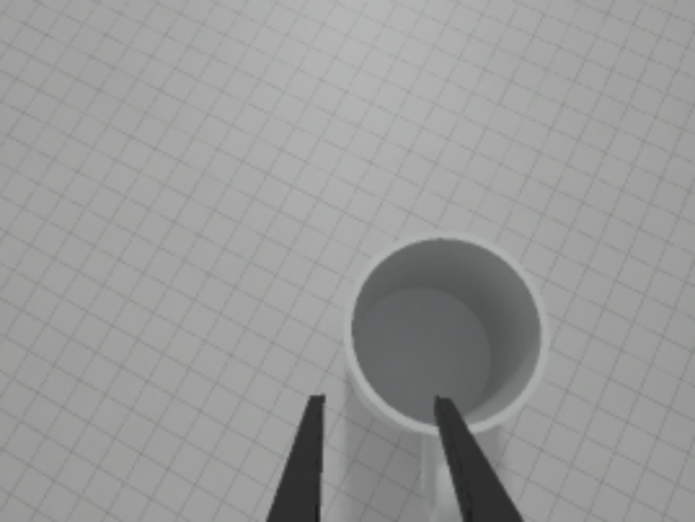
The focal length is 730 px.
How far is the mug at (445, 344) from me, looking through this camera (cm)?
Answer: I'd say 35.9 centimeters.
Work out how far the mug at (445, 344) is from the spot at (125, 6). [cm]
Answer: It comes to 26.1 centimeters.
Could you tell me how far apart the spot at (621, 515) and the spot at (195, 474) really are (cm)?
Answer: Approximately 20.1 centimeters.
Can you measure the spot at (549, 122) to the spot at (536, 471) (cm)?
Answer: It comes to 17.8 centimeters.
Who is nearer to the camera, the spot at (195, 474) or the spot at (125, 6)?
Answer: Looks like the spot at (195, 474).
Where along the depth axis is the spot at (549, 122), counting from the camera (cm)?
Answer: Approximately 38.8 centimeters.
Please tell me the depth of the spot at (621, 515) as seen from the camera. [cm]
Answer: 34.6 centimeters or so.
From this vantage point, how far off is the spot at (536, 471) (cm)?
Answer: Estimated at 35.0 centimeters.
